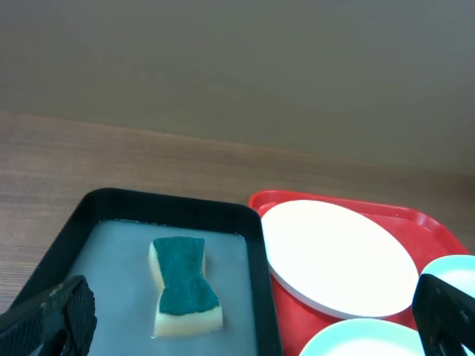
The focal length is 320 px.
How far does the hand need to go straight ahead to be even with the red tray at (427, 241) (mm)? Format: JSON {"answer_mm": 302}
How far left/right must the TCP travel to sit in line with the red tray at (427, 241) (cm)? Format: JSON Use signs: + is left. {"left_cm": -25.0}
